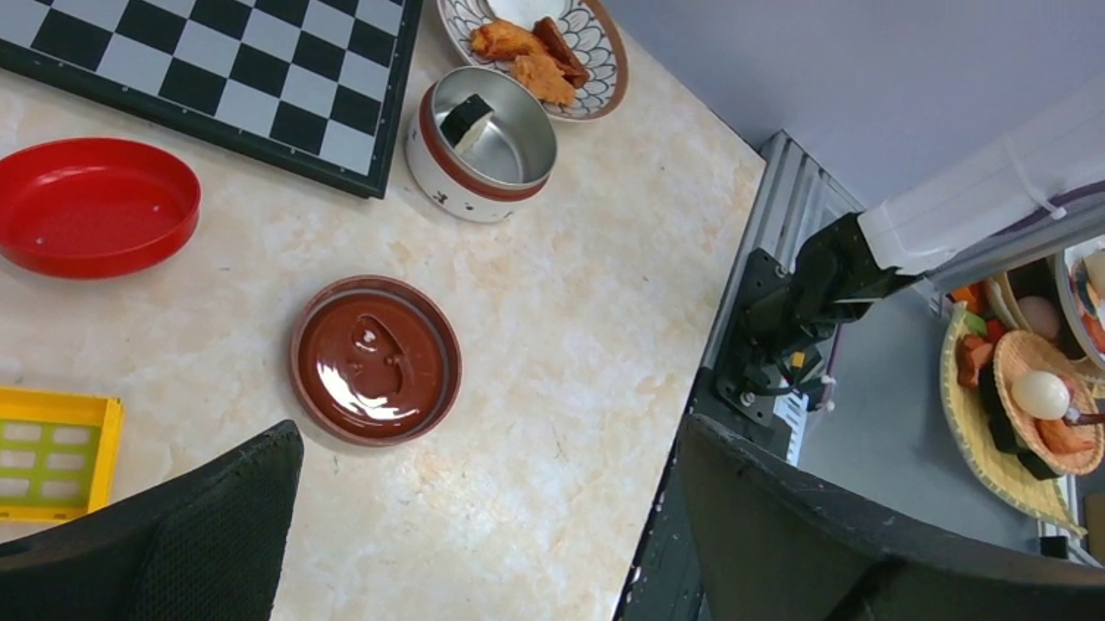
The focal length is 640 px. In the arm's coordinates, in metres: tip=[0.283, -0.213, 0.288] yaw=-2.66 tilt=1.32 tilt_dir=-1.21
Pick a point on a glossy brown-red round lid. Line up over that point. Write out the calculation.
Glossy brown-red round lid: pixel (376, 372)
Where the gripper would land: (303, 552)
Gap right in the picture ~ 0.033 m
Gap up in the picture ~ 0.118 m
Picture right, in the arm's axes = (cos(yaw), sin(yaw)) = (cos(-2.66), sin(-2.66)) = (-0.886, -0.463)
Picture up, in the arm's axes = (-sin(yaw), cos(yaw)) = (0.463, -0.886)
Move = gap right * picture right + gap up * picture up = 0.033 * (-0.886, -0.463) + 0.118 * (0.463, -0.886) = (0.025, -0.120) m
Target = tip + move = (0.283, -0.213) + (0.025, -0.120) = (0.308, -0.333) m
Length of the move = sqrt(0.025**2 + (-0.120)**2) = 0.123 m
Lined up before the move (within 0.02 m)? 0.123 >= 0.02, so no
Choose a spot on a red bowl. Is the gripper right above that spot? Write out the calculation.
Red bowl: pixel (82, 206)
Where the gripper would land: (303, 552)
Gap right in the picture ~ -0.155 m
Gap up in the picture ~ 0.187 m
Picture right, in the arm's axes = (cos(yaw), sin(yaw)) = (cos(-2.66), sin(-2.66)) = (-0.886, -0.463)
Picture up, in the arm's axes = (-sin(yaw), cos(yaw)) = (0.463, -0.886)
Move = gap right * picture right + gap up * picture up = -0.155 * (-0.886, -0.463) + 0.187 * (0.463, -0.886) = (0.224, -0.094) m
Target = tip + move = (0.283, -0.213) + (0.224, -0.094) = (0.507, -0.307) m
Length of the move = sqrt(0.224**2 + (-0.094)**2) = 0.243 m
Lined up (within 0.02 m)? 0.243 >= 0.02, so no
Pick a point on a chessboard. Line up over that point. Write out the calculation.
Chessboard: pixel (269, 74)
Where the gripper would land: (303, 552)
Gap right in the picture ~ -0.068 m
Gap up in the picture ~ 0.321 m
Picture right, in the arm's axes = (cos(yaw), sin(yaw)) = (cos(-2.66), sin(-2.66)) = (-0.886, -0.463)
Picture up, in the arm's axes = (-sin(yaw), cos(yaw)) = (0.463, -0.886)
Move = gap right * picture right + gap up * picture up = -0.068 * (-0.886, -0.463) + 0.321 * (0.463, -0.886) = (0.209, -0.253) m
Target = tip + move = (0.283, -0.213) + (0.209, -0.253) = (0.492, -0.466) m
Length of the move = sqrt(0.209**2 + (-0.253)**2) = 0.328 m
Lined up before the move (within 0.02 m)? 0.328 >= 0.02, so no
